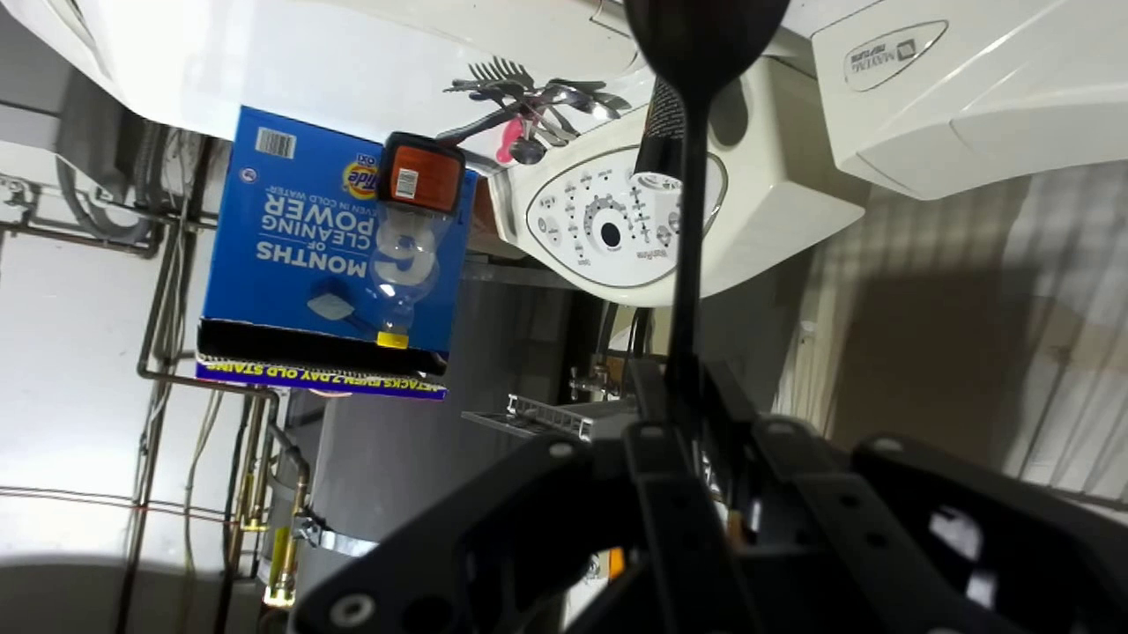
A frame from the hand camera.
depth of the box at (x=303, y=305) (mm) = 767
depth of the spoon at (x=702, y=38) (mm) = 160
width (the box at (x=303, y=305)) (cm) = 28.5
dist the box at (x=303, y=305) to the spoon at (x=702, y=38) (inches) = 27.6
